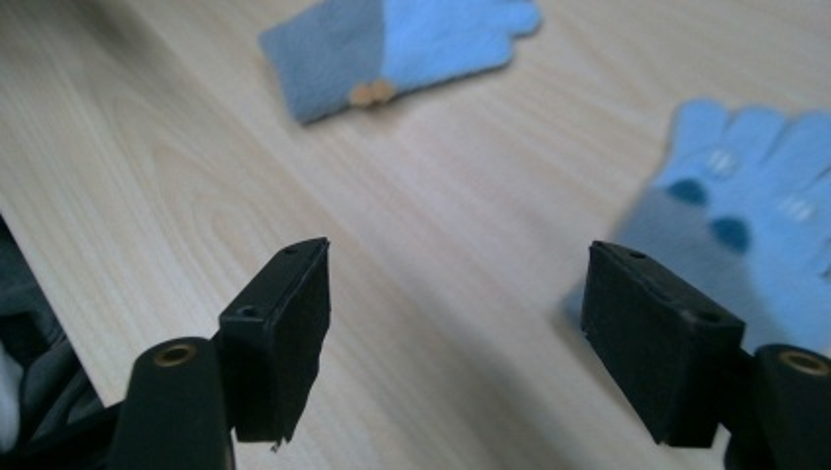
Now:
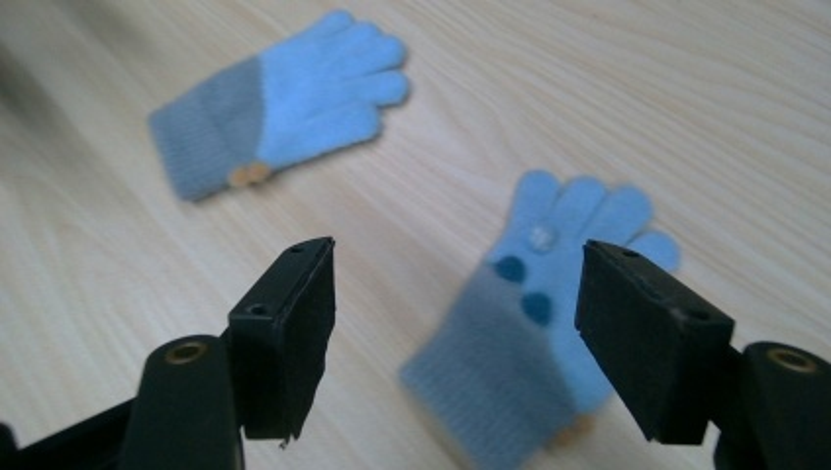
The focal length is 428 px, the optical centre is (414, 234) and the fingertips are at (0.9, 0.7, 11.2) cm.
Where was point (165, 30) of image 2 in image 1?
out of view
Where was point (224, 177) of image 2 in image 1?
[344, 94]
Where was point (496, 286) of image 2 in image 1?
[673, 211]
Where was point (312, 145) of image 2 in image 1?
[440, 68]
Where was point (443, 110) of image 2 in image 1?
[579, 41]
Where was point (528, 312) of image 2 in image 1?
[721, 237]
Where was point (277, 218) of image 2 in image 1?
[399, 143]
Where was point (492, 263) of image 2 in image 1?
[662, 188]
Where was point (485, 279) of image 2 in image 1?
[655, 204]
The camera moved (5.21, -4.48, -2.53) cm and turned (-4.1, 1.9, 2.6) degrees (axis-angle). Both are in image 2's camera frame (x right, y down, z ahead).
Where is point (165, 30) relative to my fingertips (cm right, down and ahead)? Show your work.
In image 1: out of view, so can't triangulate
Depth by eye ≈ 25.7 cm
Right of the camera ≈ -15.2 cm
Down from the camera ≈ -12.5 cm
Offset = (right, down, depth) - fingertips = (-15.2, -12.5, 25.7) - (0.9, 0.7, 11.2) = (-16.1, -13.2, 14.5) cm
Between the fingers? no
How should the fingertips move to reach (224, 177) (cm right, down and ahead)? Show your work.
In image 1: (344, 94)
Lens distortion: small
Corrected for the turn = (344, 94) rotated by (4.1, -1.9, -2.6) degrees = (320, 62)
Disparity in y = 62 - 177 = -115 px
Pixels from centre = 62 - 234 = -172 px
Depth = (focal length * move down - pixels from centre * move ahead) / disparity = (428 * (-4.48) - (-172) * (-2.53)) / (-115) = (-1917.44 - 435.16) / (-115) = -2352.6 / (-115) = 20.5 cm
Right of the camera = (x - centre x) * depth / focal length = (224 - 414) * 20.5 / 428 = -9.1 cm
Down from the camera = (y - centre y) * depth / focal length = (177 - 234) * 20.5 / 428 = -2.7 cm
Offset = (right, down, depth) - fingertips = (-9.1, -2.7, 20.5) - (0.9, 0.7, 11.2) = (-10.0, -3.4, 9.3) cm
Between the fingers? no
